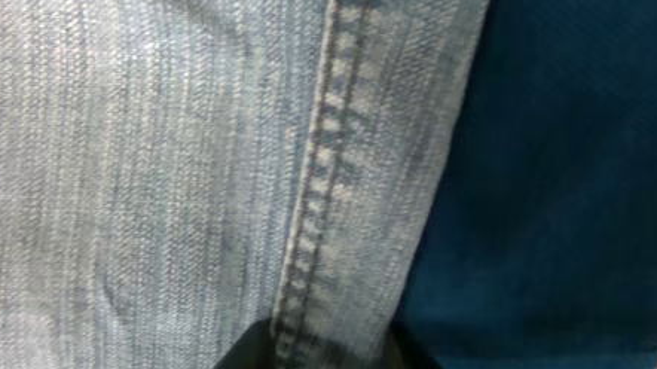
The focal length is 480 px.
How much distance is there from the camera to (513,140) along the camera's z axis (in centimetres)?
8.4

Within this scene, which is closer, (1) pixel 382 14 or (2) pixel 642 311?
(1) pixel 382 14

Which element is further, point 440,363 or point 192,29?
point 440,363

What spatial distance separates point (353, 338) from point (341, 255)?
18mm

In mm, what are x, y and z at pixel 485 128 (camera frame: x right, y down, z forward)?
(27, -10, 83)

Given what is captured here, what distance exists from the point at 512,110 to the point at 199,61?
5.3cm

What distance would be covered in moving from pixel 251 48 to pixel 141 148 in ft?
0.08

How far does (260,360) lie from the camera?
79mm

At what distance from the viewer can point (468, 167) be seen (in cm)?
8.5

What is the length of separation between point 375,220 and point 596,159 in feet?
0.14

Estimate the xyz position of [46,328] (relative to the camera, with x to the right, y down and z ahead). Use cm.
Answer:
(-5.3, 2.7, 9.2)

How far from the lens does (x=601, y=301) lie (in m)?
0.10

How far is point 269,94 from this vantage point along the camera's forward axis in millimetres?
80

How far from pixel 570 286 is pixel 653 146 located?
0.03 meters

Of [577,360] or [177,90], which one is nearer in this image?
[177,90]

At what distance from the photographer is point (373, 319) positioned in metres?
0.09

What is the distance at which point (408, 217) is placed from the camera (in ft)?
0.28

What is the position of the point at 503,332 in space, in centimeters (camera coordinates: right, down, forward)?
(3.5, 3.0, 9.7)

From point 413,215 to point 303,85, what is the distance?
30 millimetres

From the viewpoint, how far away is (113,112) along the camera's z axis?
0.08 m

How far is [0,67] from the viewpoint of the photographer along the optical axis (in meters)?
0.08
